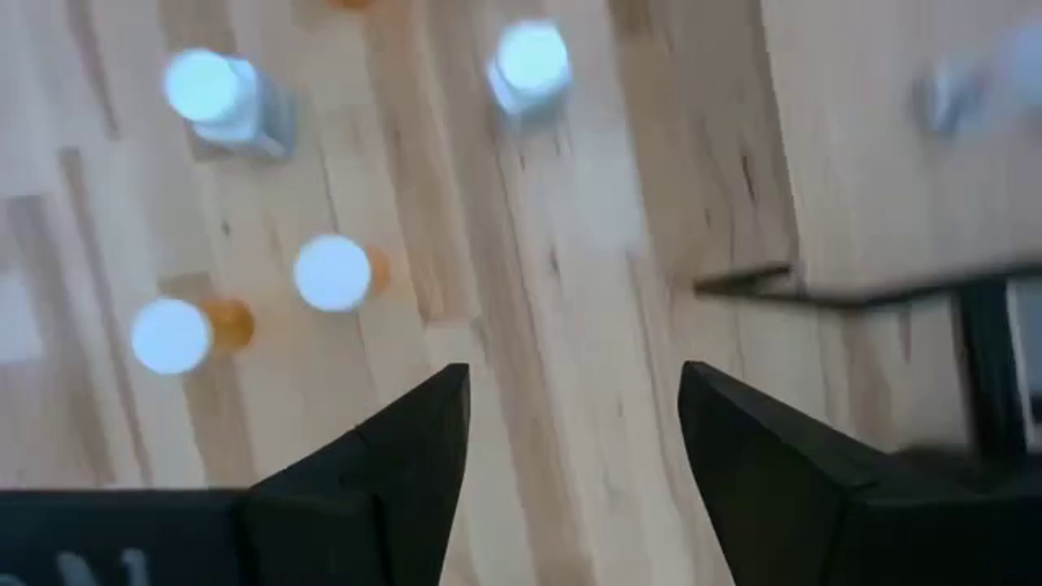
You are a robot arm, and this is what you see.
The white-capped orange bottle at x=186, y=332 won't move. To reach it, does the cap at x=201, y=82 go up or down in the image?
Down
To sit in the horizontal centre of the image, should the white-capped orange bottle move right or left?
Right
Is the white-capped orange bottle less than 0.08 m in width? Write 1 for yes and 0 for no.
1
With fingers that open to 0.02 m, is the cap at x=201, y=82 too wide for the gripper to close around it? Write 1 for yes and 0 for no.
1
